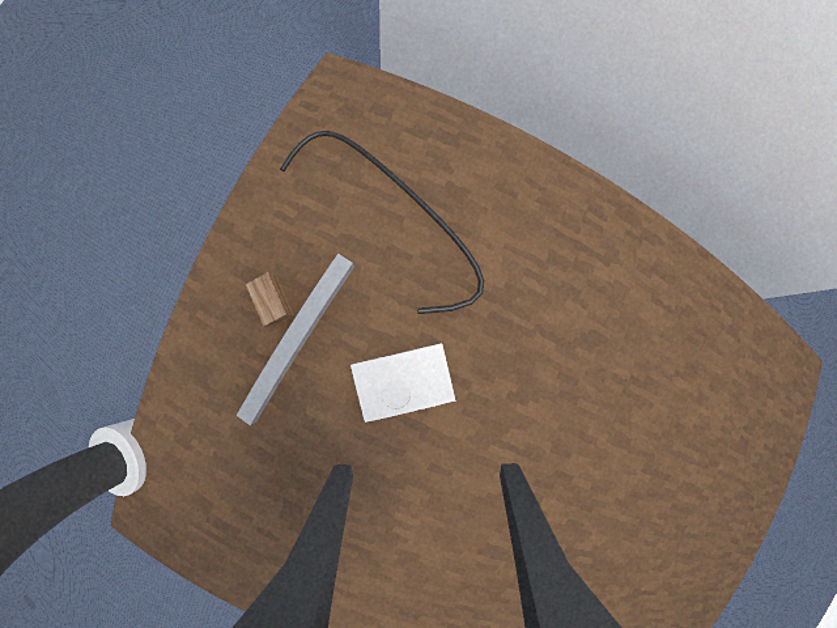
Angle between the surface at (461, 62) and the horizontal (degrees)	90
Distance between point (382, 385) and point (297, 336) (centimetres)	9.8
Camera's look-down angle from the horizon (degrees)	84
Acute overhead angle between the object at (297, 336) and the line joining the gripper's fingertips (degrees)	57
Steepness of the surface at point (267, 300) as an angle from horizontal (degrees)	0
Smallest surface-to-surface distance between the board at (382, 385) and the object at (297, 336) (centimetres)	5.4
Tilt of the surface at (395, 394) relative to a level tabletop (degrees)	0
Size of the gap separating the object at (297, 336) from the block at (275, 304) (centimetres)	0.7
